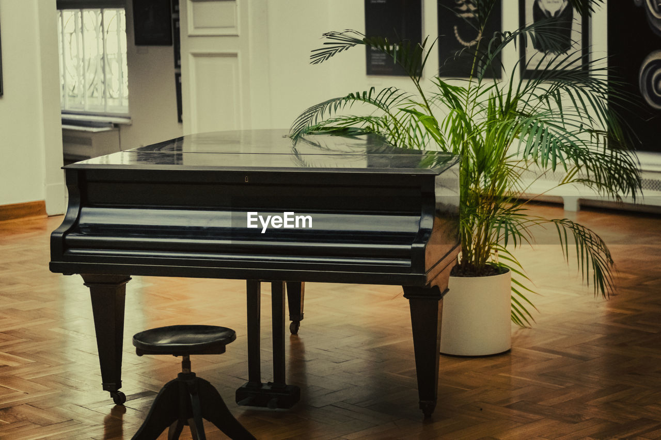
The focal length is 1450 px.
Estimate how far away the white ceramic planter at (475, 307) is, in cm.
607.4
